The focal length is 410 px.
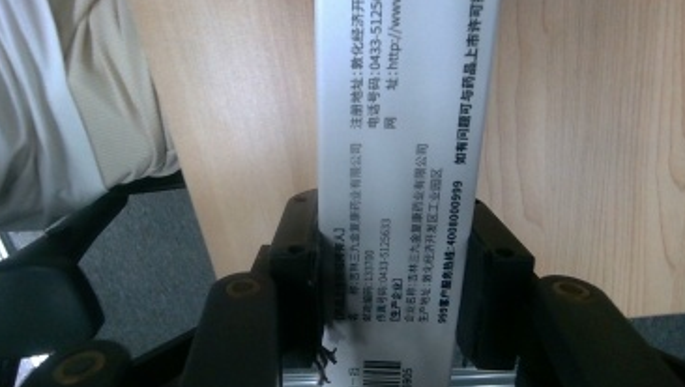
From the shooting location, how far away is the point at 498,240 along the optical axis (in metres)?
0.08

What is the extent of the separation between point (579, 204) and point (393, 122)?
27.4cm

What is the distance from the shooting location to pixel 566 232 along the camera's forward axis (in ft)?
0.99

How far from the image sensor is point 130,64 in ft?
1.01

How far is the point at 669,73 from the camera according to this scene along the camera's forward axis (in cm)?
25.8

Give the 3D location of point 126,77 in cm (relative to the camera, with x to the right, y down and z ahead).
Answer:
(-16.5, -8.9, 31.2)

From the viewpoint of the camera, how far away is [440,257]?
0.08 m

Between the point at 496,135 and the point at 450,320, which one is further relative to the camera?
the point at 496,135

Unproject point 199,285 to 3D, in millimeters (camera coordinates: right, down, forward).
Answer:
(-369, 237, 1043)

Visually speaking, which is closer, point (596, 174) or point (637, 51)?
point (637, 51)

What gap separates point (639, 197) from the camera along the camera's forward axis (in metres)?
0.29

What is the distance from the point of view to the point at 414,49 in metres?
0.07

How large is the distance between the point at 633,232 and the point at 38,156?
1.528 feet

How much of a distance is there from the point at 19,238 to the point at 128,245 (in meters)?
0.29

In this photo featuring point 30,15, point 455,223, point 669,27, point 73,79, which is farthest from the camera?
point 73,79

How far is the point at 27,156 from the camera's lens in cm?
31.8

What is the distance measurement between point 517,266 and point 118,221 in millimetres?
1073

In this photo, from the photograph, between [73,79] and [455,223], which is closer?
[455,223]

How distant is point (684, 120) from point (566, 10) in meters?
0.11

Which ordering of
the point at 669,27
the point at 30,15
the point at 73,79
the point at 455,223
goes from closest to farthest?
the point at 455,223
the point at 669,27
the point at 30,15
the point at 73,79

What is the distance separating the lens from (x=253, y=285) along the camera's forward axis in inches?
2.79

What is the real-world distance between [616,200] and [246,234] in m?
0.27

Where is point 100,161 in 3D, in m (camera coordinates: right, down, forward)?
(-0.208, -0.027, 0.349)
